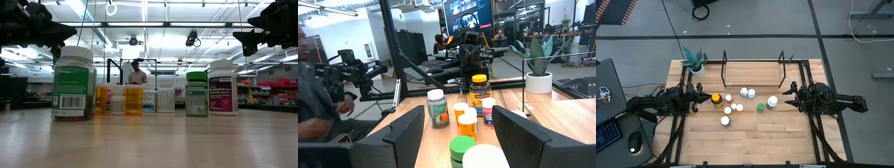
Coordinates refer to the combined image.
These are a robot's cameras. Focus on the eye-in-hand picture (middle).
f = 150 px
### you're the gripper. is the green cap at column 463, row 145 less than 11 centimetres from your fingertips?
no

